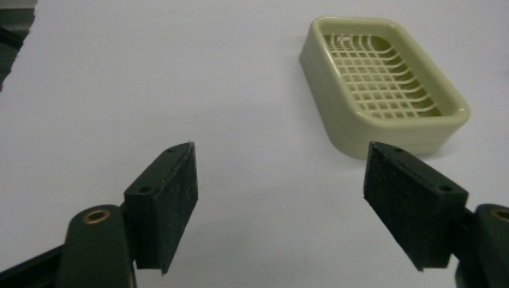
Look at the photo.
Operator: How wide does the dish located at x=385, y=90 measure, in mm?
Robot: To fit around the dish located at x=385, y=90, the fingers should spread 129 mm.
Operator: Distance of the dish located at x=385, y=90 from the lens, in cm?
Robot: From the viewpoint of this photo, the dish located at x=385, y=90 is 19.2 cm away.
